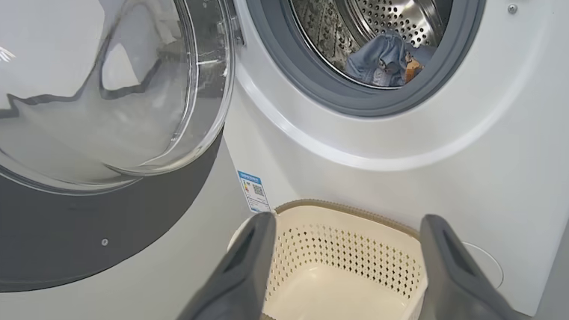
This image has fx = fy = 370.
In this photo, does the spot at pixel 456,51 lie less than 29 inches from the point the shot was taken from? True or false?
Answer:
true
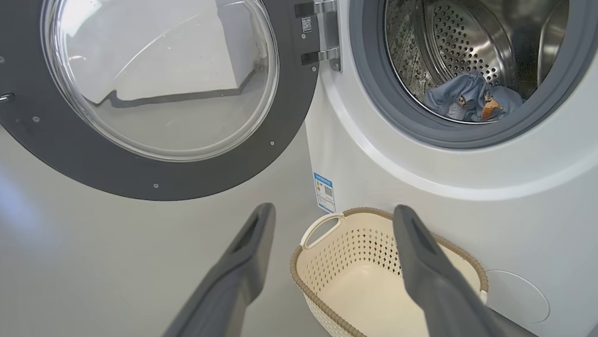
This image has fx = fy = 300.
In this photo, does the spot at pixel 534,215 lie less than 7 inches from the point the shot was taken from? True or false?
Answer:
false
